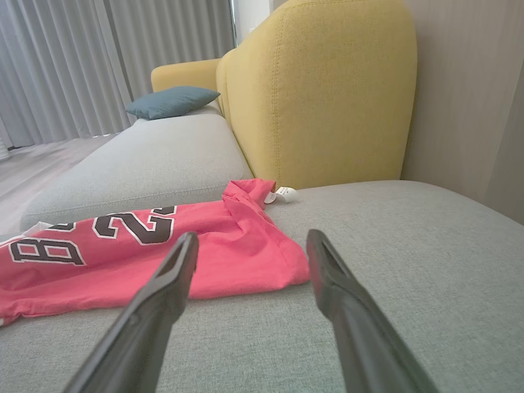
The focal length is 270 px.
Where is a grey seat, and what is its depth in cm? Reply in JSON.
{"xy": [487, 299], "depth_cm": 21.2}
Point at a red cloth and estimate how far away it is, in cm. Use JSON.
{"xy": [84, 271], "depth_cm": 26.7}
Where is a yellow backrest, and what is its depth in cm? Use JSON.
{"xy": [317, 74], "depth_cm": 46.7}
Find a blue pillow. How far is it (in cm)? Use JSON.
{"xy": [169, 102], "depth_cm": 155.1}
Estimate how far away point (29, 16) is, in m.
2.796
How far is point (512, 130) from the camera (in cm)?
38.4
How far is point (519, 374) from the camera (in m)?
0.161
